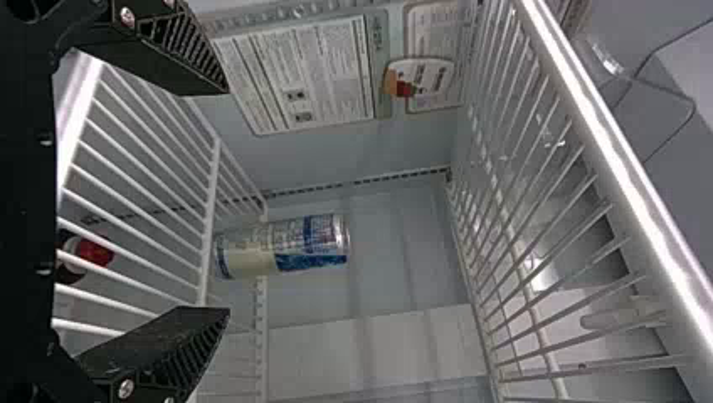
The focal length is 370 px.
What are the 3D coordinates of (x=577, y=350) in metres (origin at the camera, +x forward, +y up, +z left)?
(0.414, -0.172, -0.246)

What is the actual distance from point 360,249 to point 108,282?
0.371m

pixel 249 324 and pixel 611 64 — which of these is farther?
pixel 249 324

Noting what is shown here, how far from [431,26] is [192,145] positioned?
255 mm

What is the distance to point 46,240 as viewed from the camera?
0.083m

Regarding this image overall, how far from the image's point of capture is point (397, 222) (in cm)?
54.0

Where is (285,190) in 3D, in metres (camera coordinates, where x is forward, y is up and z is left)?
(0.537, 0.014, 0.113)

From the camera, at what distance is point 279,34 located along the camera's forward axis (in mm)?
317

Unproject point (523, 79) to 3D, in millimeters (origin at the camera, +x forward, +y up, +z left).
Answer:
(252, 84, -112)

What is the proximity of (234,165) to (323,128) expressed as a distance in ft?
0.404

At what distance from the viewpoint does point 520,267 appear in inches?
11.83

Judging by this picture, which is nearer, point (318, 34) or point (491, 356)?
point (318, 34)

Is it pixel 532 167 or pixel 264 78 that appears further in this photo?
pixel 264 78

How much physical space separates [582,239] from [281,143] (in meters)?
0.414

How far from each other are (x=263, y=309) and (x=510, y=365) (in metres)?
0.304

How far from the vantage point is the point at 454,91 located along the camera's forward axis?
0.397 m

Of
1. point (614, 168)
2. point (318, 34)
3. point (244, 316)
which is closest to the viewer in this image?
point (614, 168)

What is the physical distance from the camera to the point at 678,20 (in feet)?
1.145

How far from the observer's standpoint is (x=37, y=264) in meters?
0.081

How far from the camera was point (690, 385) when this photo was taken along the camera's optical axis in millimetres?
388

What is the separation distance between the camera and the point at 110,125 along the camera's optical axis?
389 millimetres

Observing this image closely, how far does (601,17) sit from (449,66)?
141 millimetres

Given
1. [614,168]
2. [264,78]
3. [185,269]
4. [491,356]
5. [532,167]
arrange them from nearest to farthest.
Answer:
[614,168], [532,167], [264,78], [491,356], [185,269]
